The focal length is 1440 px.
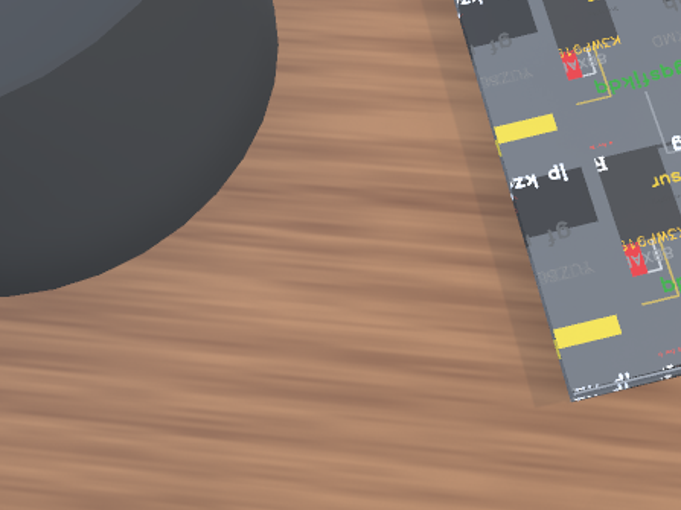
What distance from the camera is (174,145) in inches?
18.89

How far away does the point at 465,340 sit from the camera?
0.48m

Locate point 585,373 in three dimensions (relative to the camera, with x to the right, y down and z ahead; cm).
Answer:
(7.9, 3.8, 46.1)

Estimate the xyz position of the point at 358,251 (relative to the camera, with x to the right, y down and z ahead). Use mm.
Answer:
(6, -1, 503)

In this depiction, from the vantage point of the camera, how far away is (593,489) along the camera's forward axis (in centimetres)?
45.3

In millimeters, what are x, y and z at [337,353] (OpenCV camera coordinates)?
(-1, 33, 487)

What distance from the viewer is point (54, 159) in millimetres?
445

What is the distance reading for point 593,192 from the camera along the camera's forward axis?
1.609 ft

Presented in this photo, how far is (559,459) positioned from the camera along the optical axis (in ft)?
1.51

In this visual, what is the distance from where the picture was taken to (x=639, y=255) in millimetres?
477

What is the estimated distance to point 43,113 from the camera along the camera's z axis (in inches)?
16.73

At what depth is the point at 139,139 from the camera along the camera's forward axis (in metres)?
0.46
